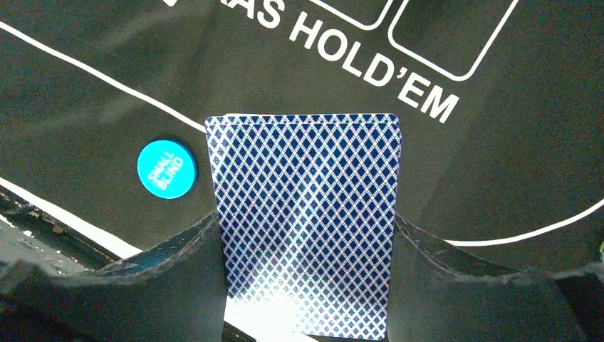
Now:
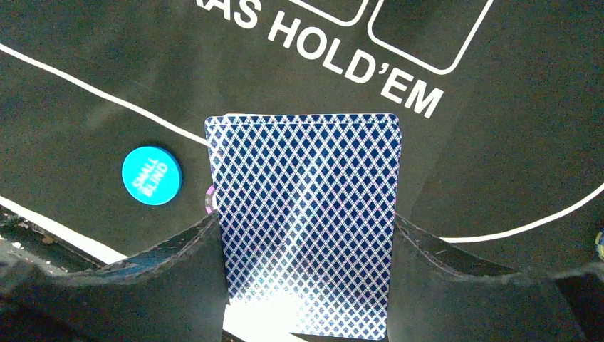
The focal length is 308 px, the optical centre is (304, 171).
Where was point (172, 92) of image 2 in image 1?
[191, 88]
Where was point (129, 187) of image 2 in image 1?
[143, 179]
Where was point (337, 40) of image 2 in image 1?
[357, 44]
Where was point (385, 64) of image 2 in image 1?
[404, 69]
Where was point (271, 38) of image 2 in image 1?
[292, 39]
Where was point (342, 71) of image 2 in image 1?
[361, 74]
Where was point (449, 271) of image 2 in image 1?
on the gripper
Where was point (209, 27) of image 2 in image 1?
[232, 25]
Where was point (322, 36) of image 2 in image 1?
[343, 39]
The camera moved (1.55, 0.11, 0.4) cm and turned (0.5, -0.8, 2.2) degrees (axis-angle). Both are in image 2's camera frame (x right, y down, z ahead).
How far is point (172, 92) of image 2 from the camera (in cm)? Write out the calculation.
In image 1: (191, 88)
Lens distortion: small
With the camera's turn undone = (191, 88) rotated by (-0.5, 0.8, -2.2) degrees = (193, 96)
Parallax in x = 193 − 172 = 21 px
Pixels from centre = 193 − 304 = -111 px
Depth = (focal length × move right − pixels from centre × move ahead) ÷ parallax = (308 × 1.55 − (-111) × 0.4) ÷ 21 = (477.4 − (-44.4)) ÷ 21 = 521.8 ÷ 21 = 24.8 cm
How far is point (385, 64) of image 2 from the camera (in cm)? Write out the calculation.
In image 1: (404, 69)
Lens distortion: small
With the camera's turn undone = (404, 69) rotated by (-0.5, 0.8, -2.2) degrees = (405, 68)
Parallax in x = 405 − 385 = 20 px
Pixels from centre = 405 − 304 = 101 px
Depth = (focal length × move right − pixels from centre × move ahead) ÷ parallax = (308 × 1.55 − 101 × 0.4) ÷ 20 = (477.4 − 40.4) ÷ 20 = 437 ÷ 20 = 21.9 cm
